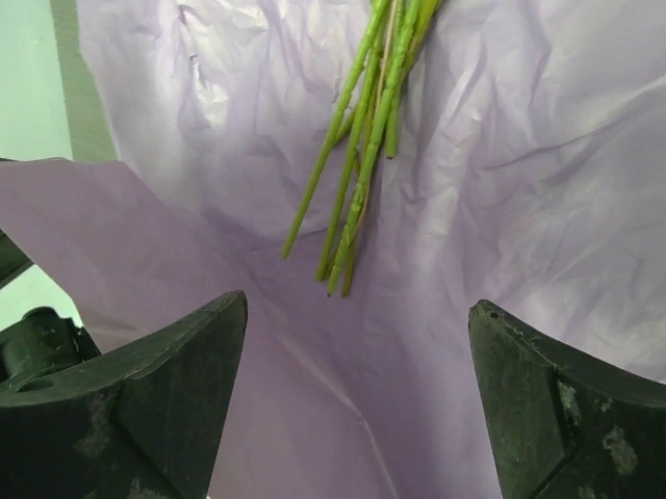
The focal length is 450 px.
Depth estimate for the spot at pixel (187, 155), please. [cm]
40 centimeters from the camera.
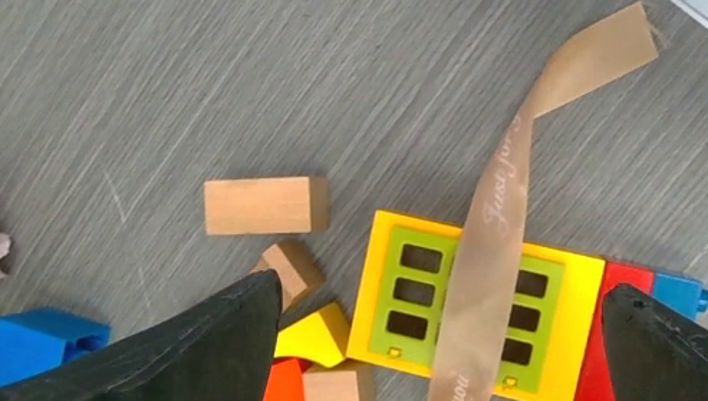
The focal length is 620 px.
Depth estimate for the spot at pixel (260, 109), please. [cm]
31 centimeters from the camera.
